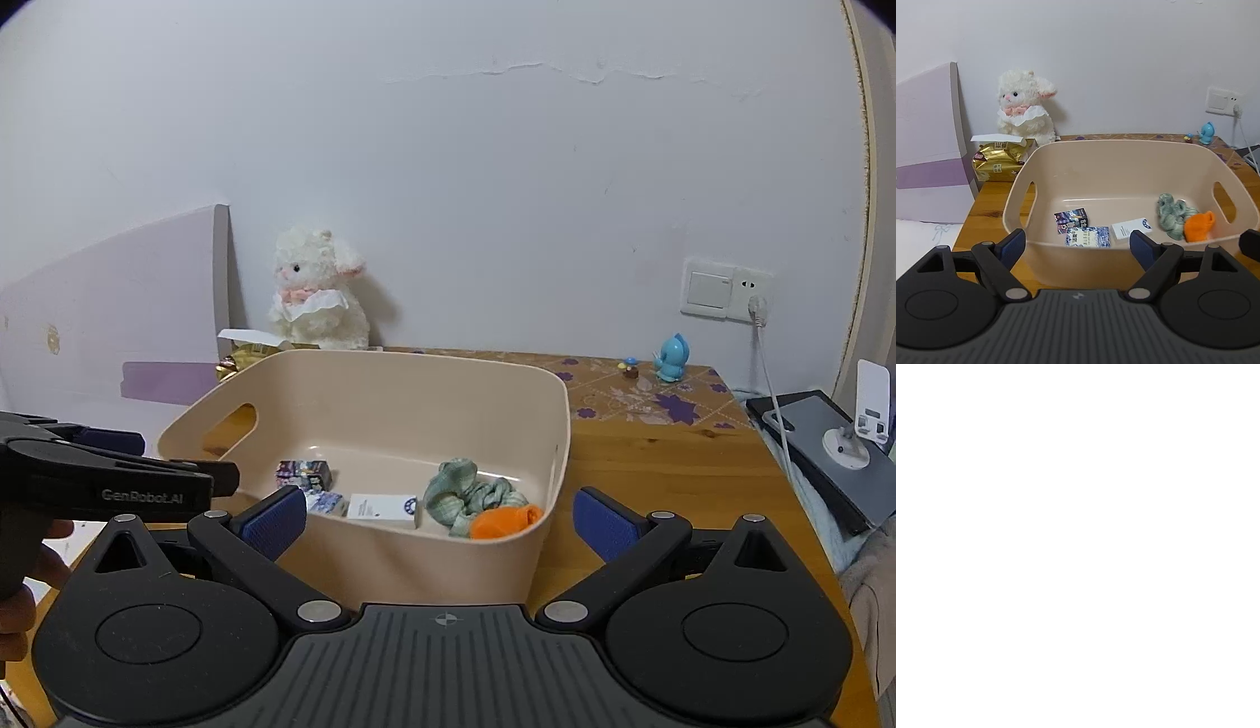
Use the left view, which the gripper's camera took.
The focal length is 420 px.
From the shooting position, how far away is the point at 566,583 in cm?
28.7

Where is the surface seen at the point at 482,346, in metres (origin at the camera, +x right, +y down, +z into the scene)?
(0.056, -0.079, 0.685)

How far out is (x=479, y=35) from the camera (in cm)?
44.5

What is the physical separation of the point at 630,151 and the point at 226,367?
2.184ft

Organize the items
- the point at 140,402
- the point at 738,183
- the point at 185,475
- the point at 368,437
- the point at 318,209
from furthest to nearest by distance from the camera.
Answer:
the point at 140,402
the point at 318,209
the point at 738,183
the point at 368,437
the point at 185,475

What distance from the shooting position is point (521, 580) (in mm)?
211

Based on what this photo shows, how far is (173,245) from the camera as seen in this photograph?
0.641 meters

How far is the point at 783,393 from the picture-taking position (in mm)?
596

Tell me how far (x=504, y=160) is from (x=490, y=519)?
49.7 cm

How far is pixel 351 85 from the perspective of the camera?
1.679 feet

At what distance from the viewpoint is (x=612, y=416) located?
49.3 cm

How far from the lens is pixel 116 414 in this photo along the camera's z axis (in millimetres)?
811

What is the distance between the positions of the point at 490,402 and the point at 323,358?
0.169 metres

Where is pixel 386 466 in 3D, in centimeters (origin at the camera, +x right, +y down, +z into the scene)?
(-6.4, 7.4, 41.9)

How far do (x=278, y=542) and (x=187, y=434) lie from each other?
258 millimetres

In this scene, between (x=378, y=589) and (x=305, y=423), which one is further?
(x=305, y=423)

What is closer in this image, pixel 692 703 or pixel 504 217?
pixel 692 703

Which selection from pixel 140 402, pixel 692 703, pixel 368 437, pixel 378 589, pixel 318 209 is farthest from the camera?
pixel 140 402

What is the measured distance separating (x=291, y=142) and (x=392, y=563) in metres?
0.669

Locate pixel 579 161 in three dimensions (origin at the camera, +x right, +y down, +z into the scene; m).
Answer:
(0.190, -0.336, 0.518)

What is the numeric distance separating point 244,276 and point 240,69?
40.7cm

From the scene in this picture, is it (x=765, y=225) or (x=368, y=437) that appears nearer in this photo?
(x=368, y=437)

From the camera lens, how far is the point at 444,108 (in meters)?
0.514
